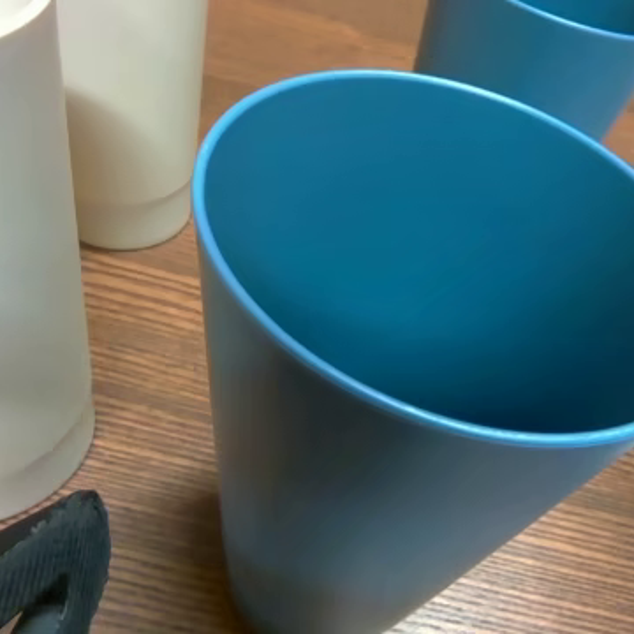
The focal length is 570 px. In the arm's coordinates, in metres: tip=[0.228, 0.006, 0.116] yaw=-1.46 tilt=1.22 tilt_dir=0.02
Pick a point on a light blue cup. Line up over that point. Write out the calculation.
Light blue cup: at (464, 314)
Going straight down, the gripper lands at: (387, 521)
Error right in the picture ≈ 0.025 m
Error up in the picture ≈ 0.069 m
Picture right, in the arm's axes = (cos(yaw), sin(yaw)) = (cos(-1.46), sin(-1.46)) = (0.111, -0.994)
Picture up, in the arm's axes = (-sin(yaw), cos(yaw)) = (0.994, 0.111)
Move = error right × picture right + error up × picture up = 0.025 × (0.111, -0.994) + 0.069 × (0.994, 0.111) = (0.071, -0.017) m
Goal = tip + move = (0.228, 0.006) + (0.071, -0.017) = (0.299, -0.011) m
Length of the move = √(0.071² + (-0.017)²) = 0.073 m
Lined up to begin with (within 0.02 m)? 0.073 ≥ 0.02, so no
